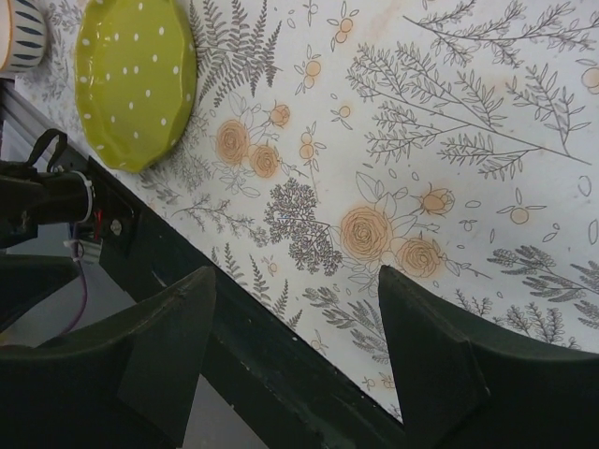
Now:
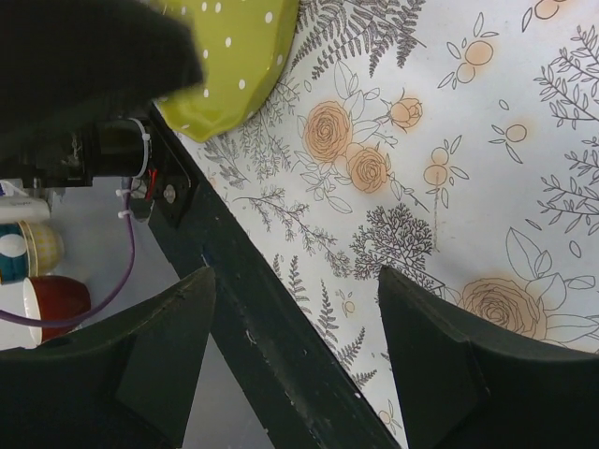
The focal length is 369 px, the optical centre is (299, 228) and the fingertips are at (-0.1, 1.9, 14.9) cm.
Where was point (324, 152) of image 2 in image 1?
[232, 157]
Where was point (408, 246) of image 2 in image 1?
[301, 206]
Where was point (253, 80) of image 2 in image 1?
[171, 116]
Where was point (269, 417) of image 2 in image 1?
[231, 390]
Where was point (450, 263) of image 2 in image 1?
[329, 208]
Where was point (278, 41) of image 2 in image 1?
[184, 84]
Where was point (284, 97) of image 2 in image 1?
[198, 125]
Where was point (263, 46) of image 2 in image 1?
[174, 90]
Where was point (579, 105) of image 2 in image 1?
[371, 87]
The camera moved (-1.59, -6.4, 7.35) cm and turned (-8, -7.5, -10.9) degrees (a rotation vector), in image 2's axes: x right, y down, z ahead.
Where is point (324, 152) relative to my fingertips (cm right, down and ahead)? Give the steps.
Same point in image 1: (232, 157)
Lens distortion: small
Without the rotation = (232, 157) rotated by (8, 7.5, 10.9) degrees = (299, 96)
Disparity in y = 96 - 152 = -56 px
Pixels from centre = 96 - 228 = -132 px
Depth = (focal length * move down - pixels from centre * move ahead) / disparity = (369 * (-6.4) - (-132) * 7.35) / (-56) = (-2361.6 - (-970.2)) / (-56) = -1391.4 / (-56) = 24.8 cm
Right of the camera = (x - centre x) * depth / focal length = (324 - 299) * 24.8 / 369 = 1.7 cm
Down from the camera = (y - centre y) * depth / focal length = (152 - 228) * 24.8 / 369 = -5.1 cm
Offset = (right, down, depth) - fingertips = (1.7, -5.1, 24.8) - (-0.1, 1.9, 14.9) = (1.8, -7.0, 9.9) cm
Would closing now pinch that exact spot? no
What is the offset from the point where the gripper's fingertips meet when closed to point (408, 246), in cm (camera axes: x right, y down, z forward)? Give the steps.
Same point in image 1: (301, 206)
Lens distortion: small
Without the rotation = (301, 206) rotated by (8, 7.5, 10.9) degrees = (359, 159)
Disparity in y = 159 - 246 = -87 px
Pixels from centre = 159 - 228 = -69 px
Depth = (focal length * move down - pixels from centre * move ahead) / disparity = (369 * (-6.4) - (-69) * 7.35) / (-87) = (-2361.6 - (-507.15)) / (-87) = -1854.45 / (-87) = 21.3 cm
Right of the camera = (x - centre x) * depth / focal length = (408 - 299) * 21.3 / 369 = 6.3 cm
Down from the camera = (y - centre y) * depth / focal length = (246 - 228) * 21.3 / 369 = 1.0 cm
Offset = (right, down, depth) - fingertips = (6.3, 1.0, 21.3) - (-0.1, 1.9, 14.9) = (6.4, -0.9, 6.4) cm
Would closing now pinch that exact spot? no
